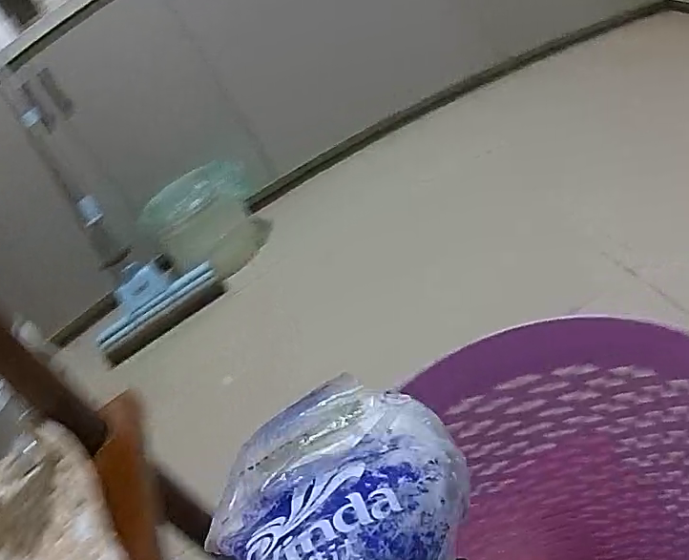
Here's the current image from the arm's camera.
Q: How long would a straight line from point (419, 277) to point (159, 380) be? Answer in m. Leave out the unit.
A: 0.57
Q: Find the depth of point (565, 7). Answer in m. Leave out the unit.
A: 1.62
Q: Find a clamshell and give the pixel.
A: Not visible.
